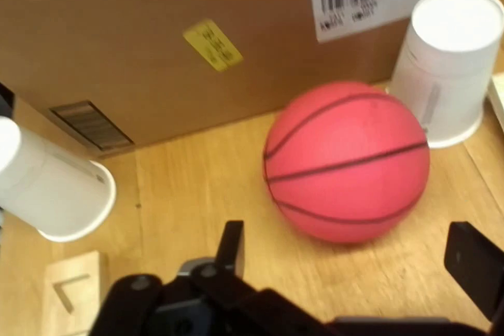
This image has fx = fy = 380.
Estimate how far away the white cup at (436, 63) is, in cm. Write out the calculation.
Real size: about 7.0 cm
Opposite edges: (399, 54), (490, 78)
Apparent size = sqrt((490 - 399)^2 + (78 - 54)^2) = 94 px
Distance from the camera = focal length * real size / apparent size = 380 * 7.0 / 94 = 28.3 cm
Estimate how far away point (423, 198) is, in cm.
32.6
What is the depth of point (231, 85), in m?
0.340
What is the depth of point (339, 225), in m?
0.250
